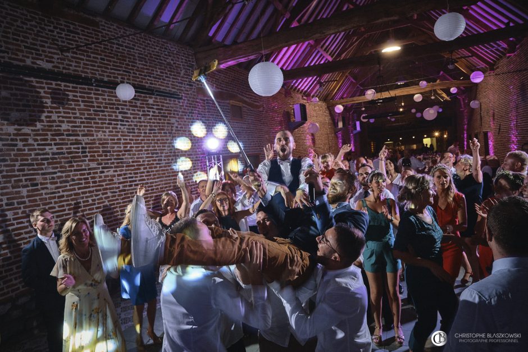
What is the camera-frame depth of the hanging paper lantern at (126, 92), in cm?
451.2
